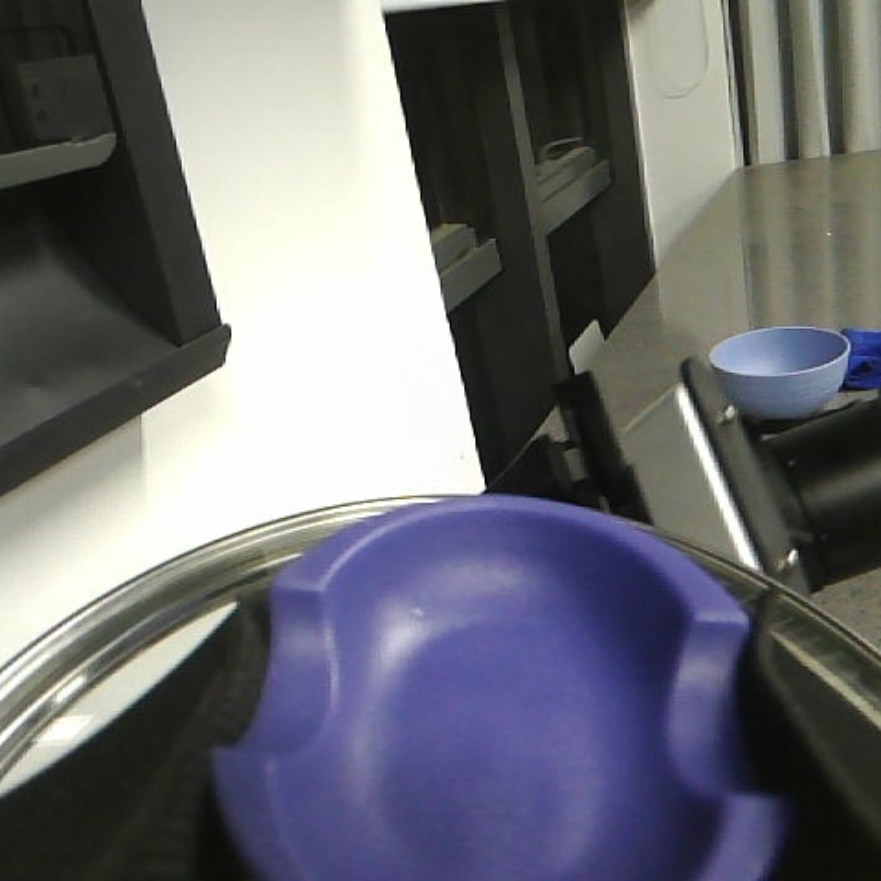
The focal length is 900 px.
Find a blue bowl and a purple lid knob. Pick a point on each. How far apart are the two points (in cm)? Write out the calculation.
Blue bowl: pixel (779, 371), depth ≈ 106.5 cm
Purple lid knob: pixel (498, 702), depth ≈ 9.7 cm
Offset across the image ≈ 33.9 cm
Depth offset = 106.5 - 9.7 = 96.8 cm
Straight-line distance = √(offset across the image² + depth offset²) = √(33.9² + 96.8²) = 102.6 cm
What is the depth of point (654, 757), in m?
0.091
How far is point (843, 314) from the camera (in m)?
1.314
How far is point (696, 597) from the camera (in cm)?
10.2
